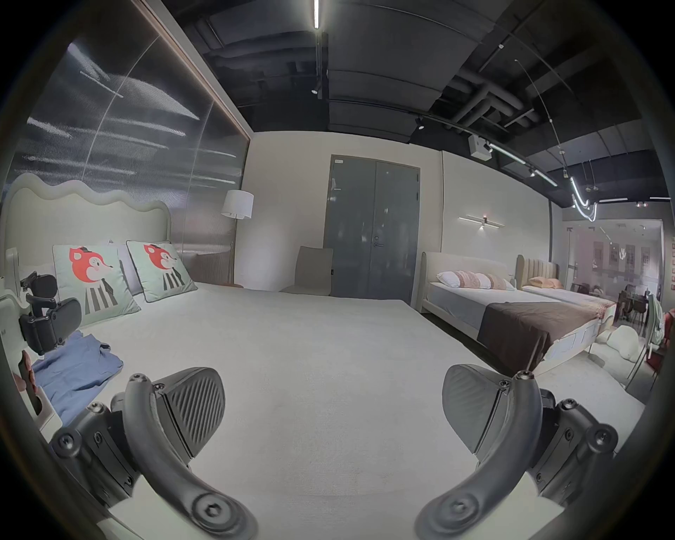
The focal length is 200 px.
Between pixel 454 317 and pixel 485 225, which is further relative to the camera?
pixel 485 225

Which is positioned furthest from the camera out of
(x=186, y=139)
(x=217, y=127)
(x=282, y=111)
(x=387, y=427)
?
(x=282, y=111)

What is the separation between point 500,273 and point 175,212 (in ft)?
15.319

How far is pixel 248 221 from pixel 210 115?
164.6 cm

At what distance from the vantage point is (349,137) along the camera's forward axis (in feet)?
8.996

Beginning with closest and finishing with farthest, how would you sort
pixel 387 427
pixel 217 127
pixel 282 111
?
pixel 387 427 < pixel 217 127 < pixel 282 111

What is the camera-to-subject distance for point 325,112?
2.669m

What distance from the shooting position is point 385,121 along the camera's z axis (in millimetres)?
2336

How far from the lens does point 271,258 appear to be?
286.6 cm

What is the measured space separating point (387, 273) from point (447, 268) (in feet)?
3.082

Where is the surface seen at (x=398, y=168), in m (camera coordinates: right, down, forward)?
(0.970, -1.633, 2.824)

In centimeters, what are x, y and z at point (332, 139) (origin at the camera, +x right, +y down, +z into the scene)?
(-8.2, -209.4, 273.8)

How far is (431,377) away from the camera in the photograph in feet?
1.511

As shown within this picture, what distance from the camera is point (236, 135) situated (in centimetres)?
224.7

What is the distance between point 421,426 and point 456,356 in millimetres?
380

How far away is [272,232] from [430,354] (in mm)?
2722

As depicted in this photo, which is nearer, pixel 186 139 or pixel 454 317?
pixel 186 139

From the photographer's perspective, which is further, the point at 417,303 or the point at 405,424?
the point at 417,303

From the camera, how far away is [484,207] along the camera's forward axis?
9.481ft

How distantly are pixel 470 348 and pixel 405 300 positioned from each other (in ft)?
5.000

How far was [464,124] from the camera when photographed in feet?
8.143

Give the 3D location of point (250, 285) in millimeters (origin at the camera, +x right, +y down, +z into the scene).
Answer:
(-1335, 222, 2878)

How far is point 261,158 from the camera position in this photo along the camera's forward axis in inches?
107.50
